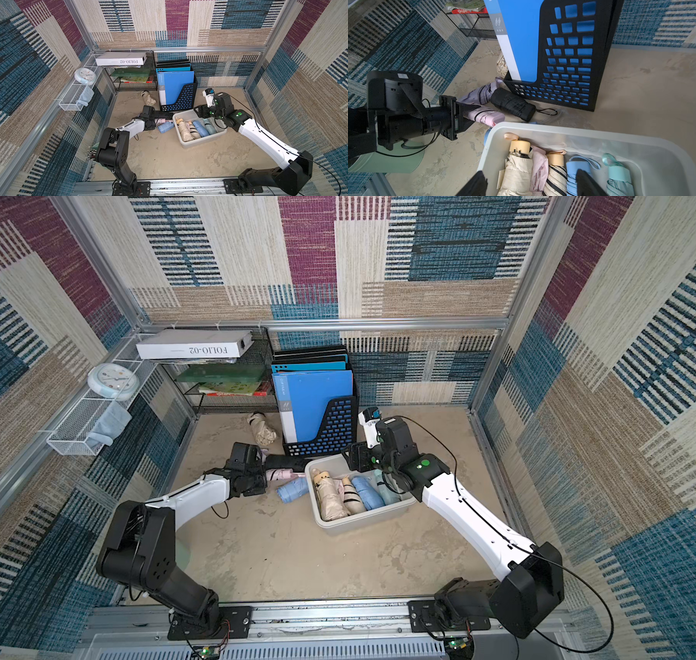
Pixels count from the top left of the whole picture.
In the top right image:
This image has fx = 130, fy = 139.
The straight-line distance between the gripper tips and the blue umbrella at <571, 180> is 20.8 centimeters.
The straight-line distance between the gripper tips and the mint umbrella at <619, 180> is 22.4 centimeters.
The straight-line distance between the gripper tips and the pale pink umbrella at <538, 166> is 19.3 centimeters.
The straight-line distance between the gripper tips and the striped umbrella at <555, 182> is 20.7 centimeters.
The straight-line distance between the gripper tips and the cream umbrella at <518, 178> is 16.4 centimeters.
